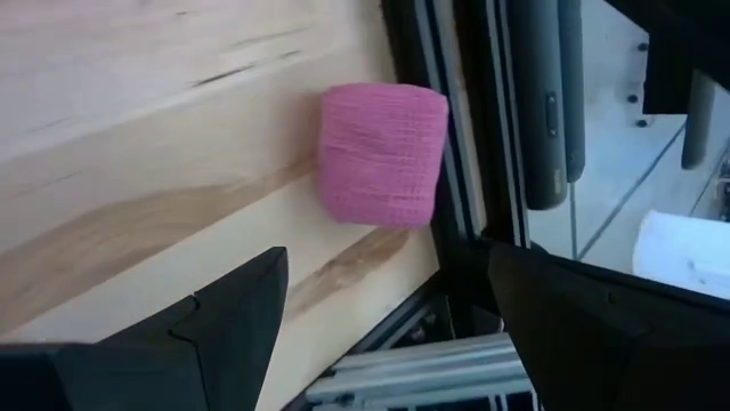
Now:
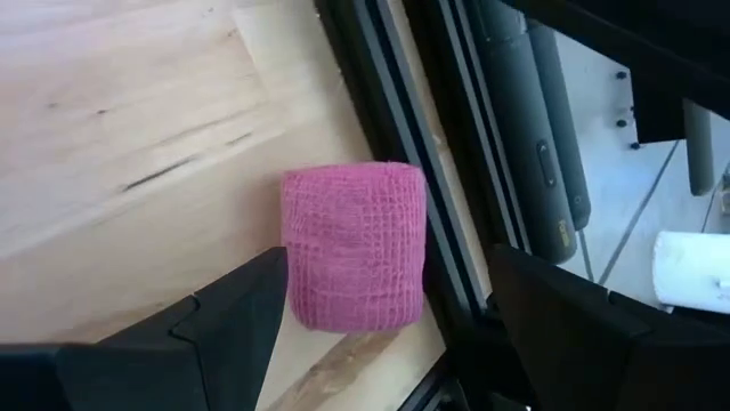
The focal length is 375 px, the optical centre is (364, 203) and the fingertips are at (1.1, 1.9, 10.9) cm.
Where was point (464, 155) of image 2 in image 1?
[479, 98]
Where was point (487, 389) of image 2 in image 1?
[470, 302]
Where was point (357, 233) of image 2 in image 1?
[388, 143]
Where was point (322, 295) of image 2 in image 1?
[352, 191]
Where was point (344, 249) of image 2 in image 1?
[376, 155]
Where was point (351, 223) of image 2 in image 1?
[385, 133]
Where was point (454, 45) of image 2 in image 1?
out of view
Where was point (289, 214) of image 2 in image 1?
[330, 122]
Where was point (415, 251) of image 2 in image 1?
[433, 165]
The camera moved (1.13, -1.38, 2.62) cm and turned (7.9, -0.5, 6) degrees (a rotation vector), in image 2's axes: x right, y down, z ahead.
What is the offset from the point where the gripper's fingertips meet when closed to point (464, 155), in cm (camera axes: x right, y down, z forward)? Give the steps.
Same point in image 1: (479, 98)
Lens distortion: small, but there's too little parallax to triangulate reliably
Estimated depth ≈ 21.3 cm
Right of the camera = (x - centre x) * depth / focal length = (464 - 364) * 21.3 / 375 = 5.7 cm
Down from the camera = (y - centre y) * depth / focal length = (155 - 203) * 21.3 / 375 = -2.7 cm
From the fingertips = (right, down, depth) - fingertips = (5.7, -2.7, 21.3) - (1.1, 1.9, 10.9) = (4.6, -4.6, 10.4) cm
Between the fingers? no
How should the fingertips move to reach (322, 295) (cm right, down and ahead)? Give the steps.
Same point in image 1: (352, 191)
Lens distortion: small
With the camera's turn undone = (352, 191) rotated by (-7.9, 0.5, -6) degrees = (357, 244)
Disparity in y = 244 - 295 = -51 px
Pixels from centre = 244 - 203 = 41 px
Depth = (focal length * move down - pixels from centre * move ahead) / disparity = (375 * (-1.38) - 41 * 2.62) / (-51) = (-517.5 - 107.42) / (-51) = -624.92 / (-51) = 12.3 cm
Right of the camera = (x - centre x) * depth / focal length = (322 - 364) * 12.3 / 375 = -1.4 cm
Down from the camera = (y - centre y) * depth / focal length = (295 - 203) * 12.3 / 375 = 3.0 cm
From the fingertips = (right, down, depth) - fingertips = (-1.4, 3.0, 12.3) - (1.1, 1.9, 10.9) = (-2.5, 1.1, 1.4) cm
Between the fingers? maybe
